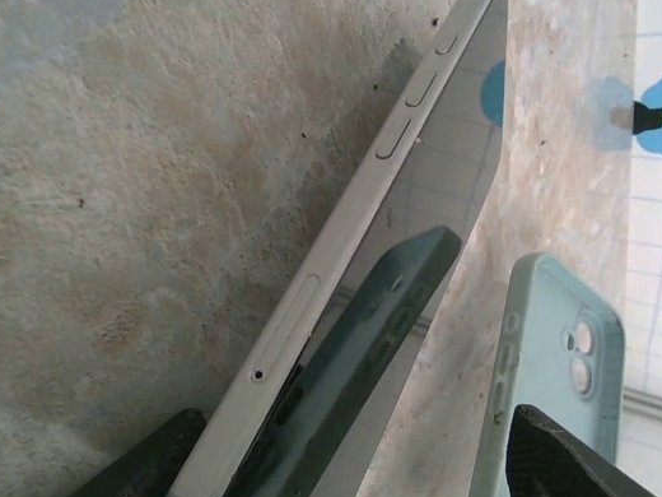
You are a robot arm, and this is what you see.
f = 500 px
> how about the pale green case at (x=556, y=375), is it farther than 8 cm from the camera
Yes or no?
Yes.
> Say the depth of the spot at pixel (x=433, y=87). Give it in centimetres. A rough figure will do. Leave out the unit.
10
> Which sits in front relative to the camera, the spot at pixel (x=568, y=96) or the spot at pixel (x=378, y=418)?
spot at pixel (x=378, y=418)
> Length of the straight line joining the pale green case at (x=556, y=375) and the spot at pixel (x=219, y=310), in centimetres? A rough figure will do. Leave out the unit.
15
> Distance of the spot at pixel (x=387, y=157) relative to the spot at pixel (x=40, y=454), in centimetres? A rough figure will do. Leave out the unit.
7
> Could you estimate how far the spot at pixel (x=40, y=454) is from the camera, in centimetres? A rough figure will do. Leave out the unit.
7
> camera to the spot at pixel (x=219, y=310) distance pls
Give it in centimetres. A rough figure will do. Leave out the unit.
10
